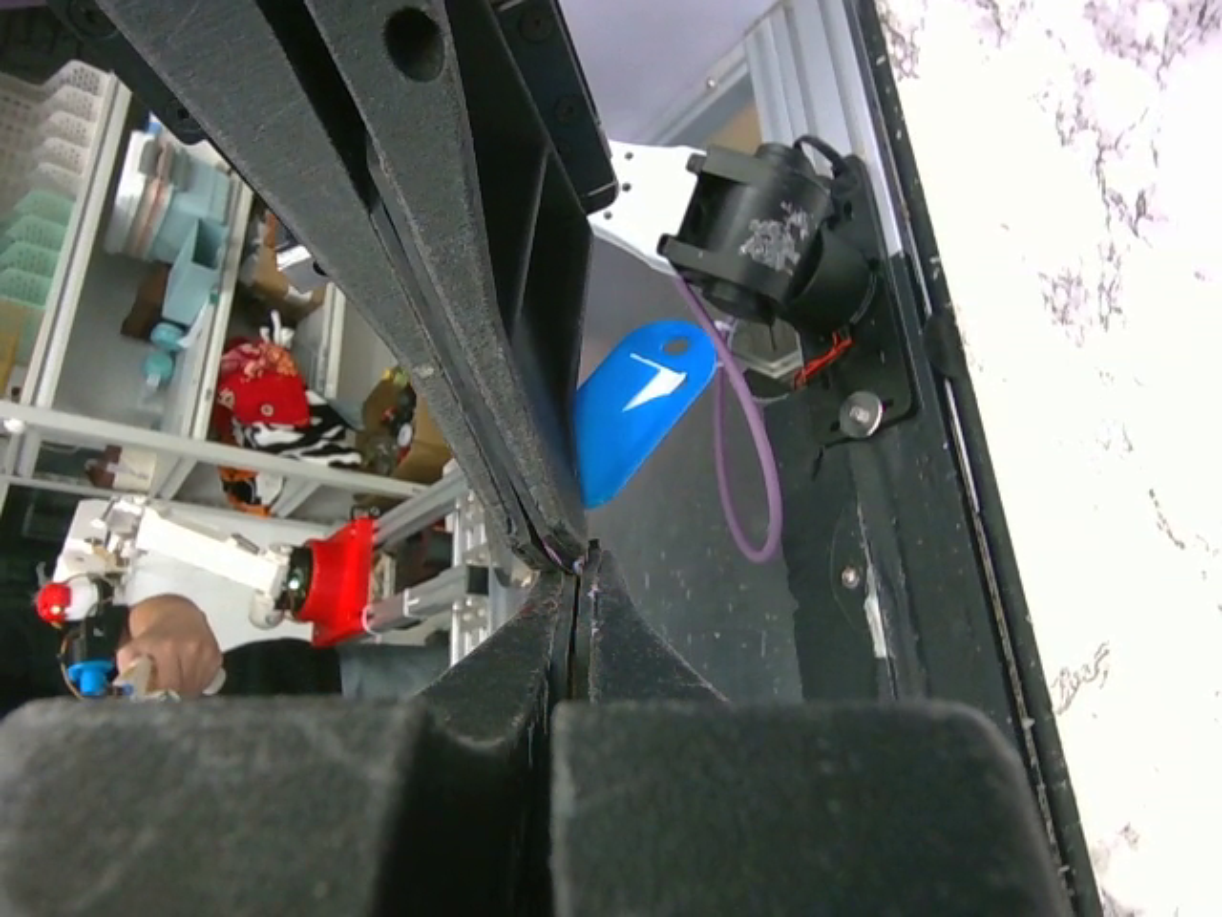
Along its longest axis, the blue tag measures 0.03 meters.
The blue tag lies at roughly 0.13 meters from the camera.
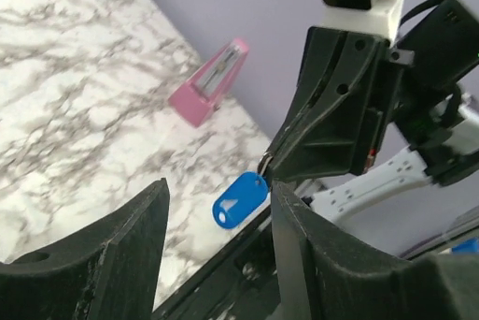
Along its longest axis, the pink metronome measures 0.21 meters.
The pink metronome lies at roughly 0.79 meters from the camera.
